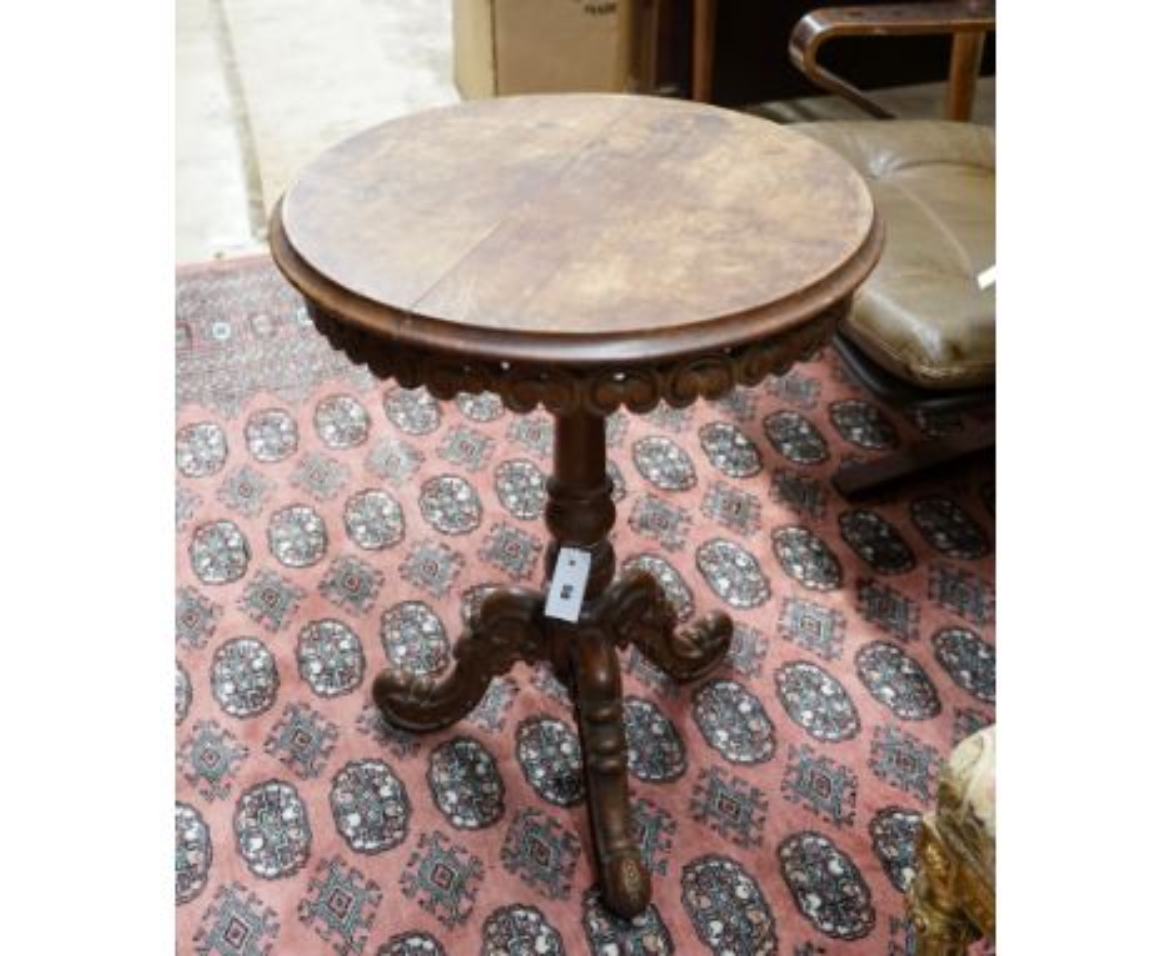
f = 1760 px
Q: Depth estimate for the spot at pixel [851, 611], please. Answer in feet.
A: 7.0 feet
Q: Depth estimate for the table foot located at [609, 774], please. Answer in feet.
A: 6.0 feet
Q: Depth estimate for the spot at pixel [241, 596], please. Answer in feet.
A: 7.1 feet
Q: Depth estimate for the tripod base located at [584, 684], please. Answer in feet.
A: 6.0 feet
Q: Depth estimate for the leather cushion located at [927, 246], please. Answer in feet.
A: 6.9 feet
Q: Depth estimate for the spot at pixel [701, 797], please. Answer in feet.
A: 6.2 feet
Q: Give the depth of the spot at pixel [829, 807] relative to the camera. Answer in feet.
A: 6.1 feet
